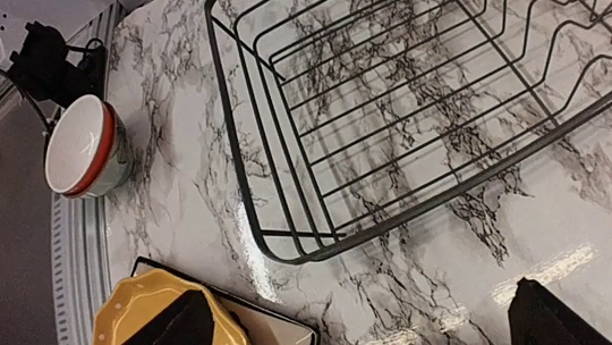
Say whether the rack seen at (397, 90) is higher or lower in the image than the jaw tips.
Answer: Higher
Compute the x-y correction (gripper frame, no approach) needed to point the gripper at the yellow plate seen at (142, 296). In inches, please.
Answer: Left by 7.7 inches, down by 7.6 inches
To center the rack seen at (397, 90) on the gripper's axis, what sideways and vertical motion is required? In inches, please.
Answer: Right by 1.5 inches, down by 1.9 inches
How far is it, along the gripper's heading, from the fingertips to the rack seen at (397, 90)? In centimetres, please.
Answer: About 26.5 centimetres
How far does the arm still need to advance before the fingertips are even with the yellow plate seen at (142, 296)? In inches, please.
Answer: About 5.1 inches
